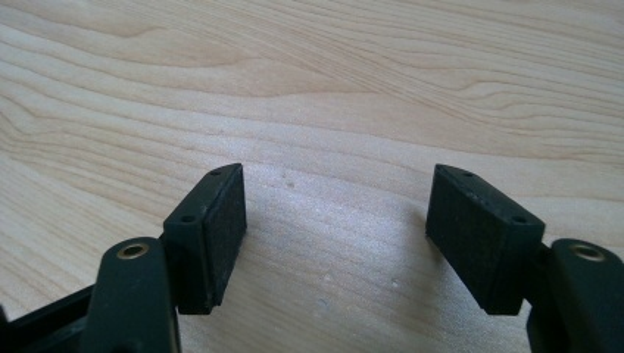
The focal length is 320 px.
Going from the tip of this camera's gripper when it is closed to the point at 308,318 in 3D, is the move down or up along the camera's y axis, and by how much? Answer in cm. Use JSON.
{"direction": "down", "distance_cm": 3.8}

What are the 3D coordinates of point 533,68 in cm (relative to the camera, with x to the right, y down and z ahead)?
(10.1, -4.9, 14.5)

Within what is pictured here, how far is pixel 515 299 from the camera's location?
0.228 ft

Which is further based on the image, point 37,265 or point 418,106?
point 418,106

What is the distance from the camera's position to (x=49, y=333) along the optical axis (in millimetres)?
57

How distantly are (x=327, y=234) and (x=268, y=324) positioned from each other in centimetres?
3.4

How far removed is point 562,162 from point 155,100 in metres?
0.17

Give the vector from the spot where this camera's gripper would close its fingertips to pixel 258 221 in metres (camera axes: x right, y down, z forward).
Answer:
(-0.028, 0.009, 0.001)

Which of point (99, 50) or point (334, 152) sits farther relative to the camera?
point (99, 50)

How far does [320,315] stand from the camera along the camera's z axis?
0.326 ft

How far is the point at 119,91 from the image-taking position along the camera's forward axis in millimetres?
139

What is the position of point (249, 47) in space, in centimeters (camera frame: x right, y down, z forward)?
(-2.9, -6.1, 15.1)

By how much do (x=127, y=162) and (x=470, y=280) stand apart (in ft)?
0.40

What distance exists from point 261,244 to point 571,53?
0.545 ft

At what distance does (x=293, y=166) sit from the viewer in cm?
12.3

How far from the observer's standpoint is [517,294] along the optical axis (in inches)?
2.71

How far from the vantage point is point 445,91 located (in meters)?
0.14

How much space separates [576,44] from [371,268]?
14.9 cm

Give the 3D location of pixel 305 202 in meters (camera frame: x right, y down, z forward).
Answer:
(-0.002, 0.009, 0.116)

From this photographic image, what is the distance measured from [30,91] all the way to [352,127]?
0.14 metres

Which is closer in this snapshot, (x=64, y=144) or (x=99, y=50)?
(x=64, y=144)

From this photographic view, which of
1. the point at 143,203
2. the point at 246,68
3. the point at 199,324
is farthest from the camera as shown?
the point at 246,68

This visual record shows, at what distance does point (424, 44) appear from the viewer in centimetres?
15.1

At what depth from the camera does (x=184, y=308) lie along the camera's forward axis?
0.224 ft

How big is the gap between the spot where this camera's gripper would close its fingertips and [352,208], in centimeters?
0.8

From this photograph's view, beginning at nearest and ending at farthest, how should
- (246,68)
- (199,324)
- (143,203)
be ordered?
(199,324) < (143,203) < (246,68)

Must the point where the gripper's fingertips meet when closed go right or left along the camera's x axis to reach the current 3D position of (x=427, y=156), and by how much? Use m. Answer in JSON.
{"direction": "right", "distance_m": 0.036}
